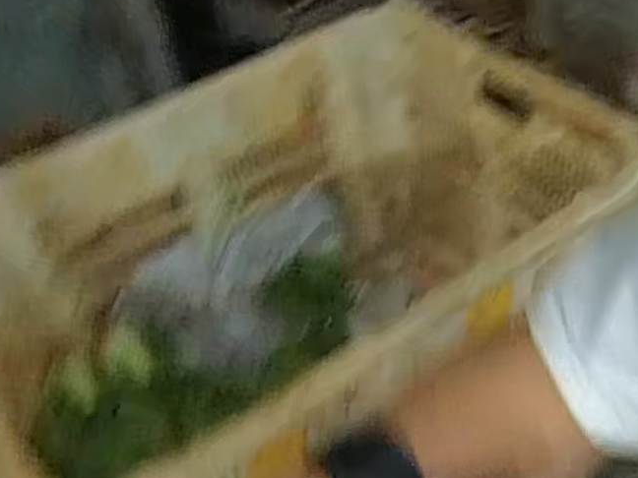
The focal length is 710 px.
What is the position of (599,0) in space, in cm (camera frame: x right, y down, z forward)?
(50.2, -42.4, 127.8)

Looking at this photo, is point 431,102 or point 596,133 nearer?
point 596,133

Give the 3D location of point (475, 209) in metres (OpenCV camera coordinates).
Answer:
(0.216, -0.039, 0.969)

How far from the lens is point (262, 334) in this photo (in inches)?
40.96

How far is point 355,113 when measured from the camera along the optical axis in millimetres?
1011

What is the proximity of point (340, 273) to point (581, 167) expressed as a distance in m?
0.434

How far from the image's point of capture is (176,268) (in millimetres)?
973

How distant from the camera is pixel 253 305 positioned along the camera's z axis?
1037mm

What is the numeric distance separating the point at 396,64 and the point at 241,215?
0.292 meters

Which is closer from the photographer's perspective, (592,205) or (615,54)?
(592,205)

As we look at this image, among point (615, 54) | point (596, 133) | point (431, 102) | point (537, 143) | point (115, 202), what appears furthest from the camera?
point (615, 54)

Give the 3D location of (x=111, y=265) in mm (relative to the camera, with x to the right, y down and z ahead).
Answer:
(-255, 36, 918)

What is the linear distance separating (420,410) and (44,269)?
67.3 cm

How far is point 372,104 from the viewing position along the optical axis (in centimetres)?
101.1

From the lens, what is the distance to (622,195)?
2.124 ft

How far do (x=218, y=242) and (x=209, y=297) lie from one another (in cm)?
7.7

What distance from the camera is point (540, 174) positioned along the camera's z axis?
840mm

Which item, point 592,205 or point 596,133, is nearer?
point 592,205

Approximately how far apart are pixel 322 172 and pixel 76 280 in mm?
364

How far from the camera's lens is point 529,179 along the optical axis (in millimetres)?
861

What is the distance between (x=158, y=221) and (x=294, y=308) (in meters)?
0.245

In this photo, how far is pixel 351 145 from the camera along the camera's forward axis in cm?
103.8

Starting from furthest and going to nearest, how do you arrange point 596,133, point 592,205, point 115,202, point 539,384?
point 115,202 → point 596,133 → point 592,205 → point 539,384
